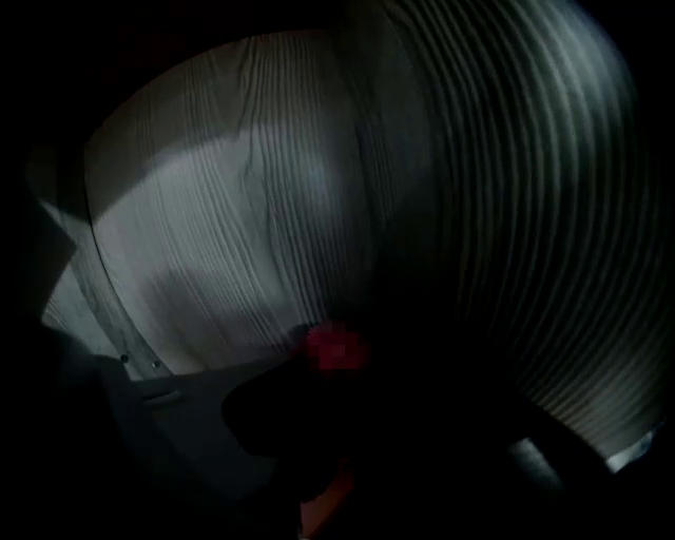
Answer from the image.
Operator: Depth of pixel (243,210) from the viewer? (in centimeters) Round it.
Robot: 9
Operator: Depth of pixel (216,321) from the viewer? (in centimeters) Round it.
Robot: 11
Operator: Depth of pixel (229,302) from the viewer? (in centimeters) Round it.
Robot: 11
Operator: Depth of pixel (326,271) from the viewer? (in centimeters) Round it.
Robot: 12
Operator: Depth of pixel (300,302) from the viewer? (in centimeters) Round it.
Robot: 12
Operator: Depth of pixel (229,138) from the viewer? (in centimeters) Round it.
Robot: 7
